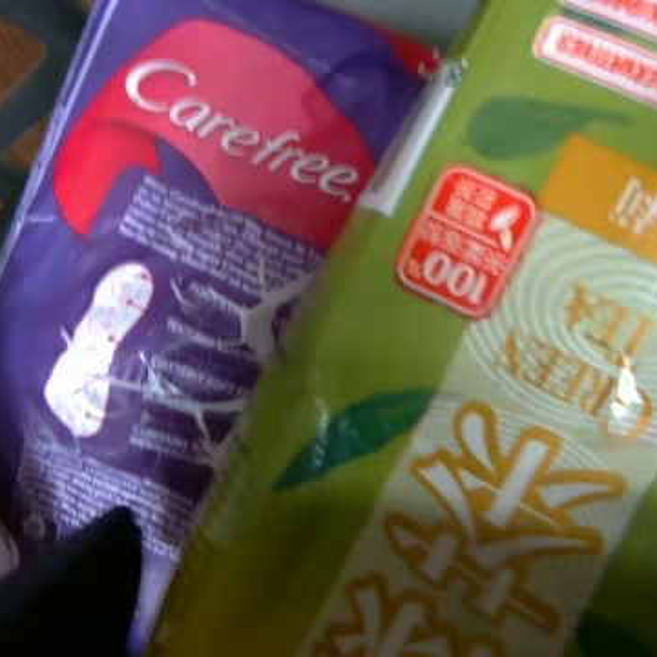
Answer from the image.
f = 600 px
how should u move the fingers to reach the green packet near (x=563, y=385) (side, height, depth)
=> right: 2.0cm, up: 4.0cm, back: 1.9cm
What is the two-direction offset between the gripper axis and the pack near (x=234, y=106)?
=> left: 2.3cm, up: 6.2cm
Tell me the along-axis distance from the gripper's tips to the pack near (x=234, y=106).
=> roughly 3.3cm
